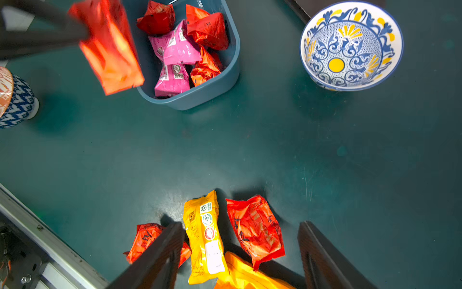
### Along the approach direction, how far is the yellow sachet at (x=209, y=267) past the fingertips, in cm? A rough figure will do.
Moving straight along its axis, the tool tip reaches the level of the yellow sachet at (x=209, y=267) after 6 cm.

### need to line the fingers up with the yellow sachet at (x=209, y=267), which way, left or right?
In this image, the yellow sachet at (x=209, y=267) sits on the gripper's left.

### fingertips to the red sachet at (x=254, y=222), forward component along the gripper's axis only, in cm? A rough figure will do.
Depth-wise, along the approach, the red sachet at (x=254, y=222) lies in front of the fingers by 9 cm.

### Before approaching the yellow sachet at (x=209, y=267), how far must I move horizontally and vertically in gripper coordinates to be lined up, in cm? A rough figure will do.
The sideways and vertical offset from the gripper's axis to the yellow sachet at (x=209, y=267) is 4 cm left and 15 cm down.

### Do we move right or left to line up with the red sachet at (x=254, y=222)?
To line up with the red sachet at (x=254, y=222), the gripper must shift right.

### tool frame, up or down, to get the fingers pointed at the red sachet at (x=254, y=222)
For pointing at the red sachet at (x=254, y=222), the required vertical shift in gripper coordinates is down.

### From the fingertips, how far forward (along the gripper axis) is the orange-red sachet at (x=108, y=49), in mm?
The approach depth from the fingertips to the orange-red sachet at (x=108, y=49) is about 143 mm.

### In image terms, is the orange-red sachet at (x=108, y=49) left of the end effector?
Yep

